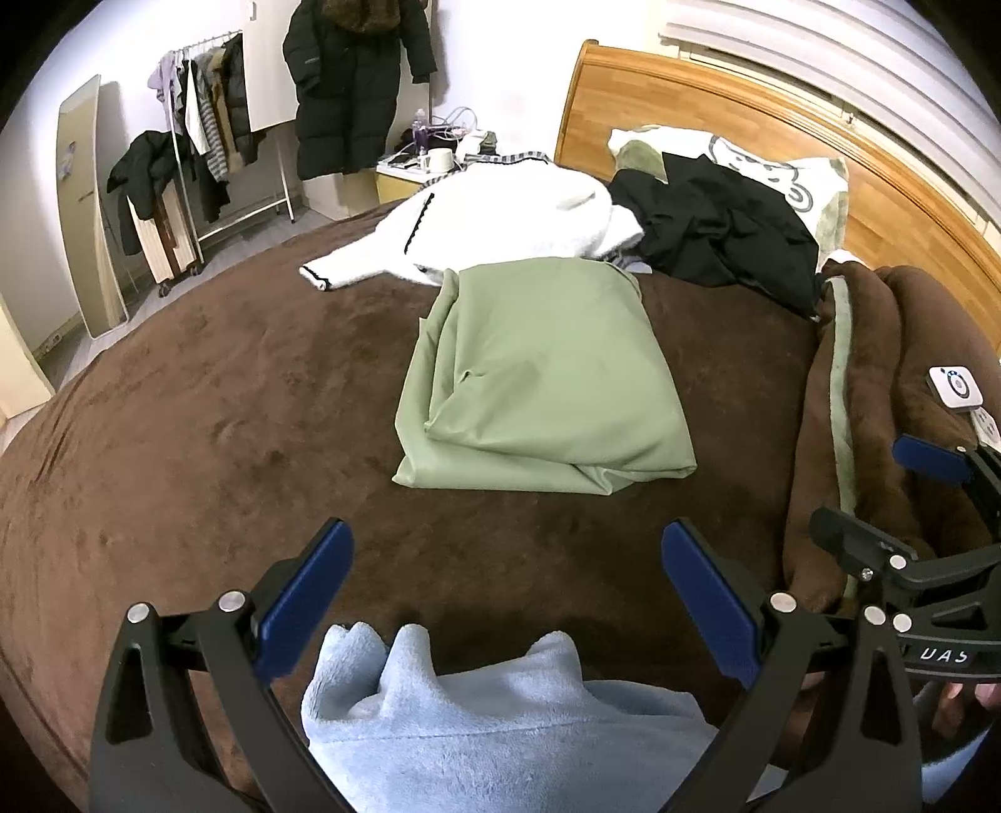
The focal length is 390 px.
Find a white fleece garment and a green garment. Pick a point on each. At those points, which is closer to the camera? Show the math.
White fleece garment: pixel (488, 212), depth ~ 51.7 cm
Green garment: pixel (540, 382), depth ~ 38.5 cm
Depths: 38.5 < 51.7
Closer: green garment
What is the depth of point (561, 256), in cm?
51.2
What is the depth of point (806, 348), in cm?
55.1
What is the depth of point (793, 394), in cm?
46.7
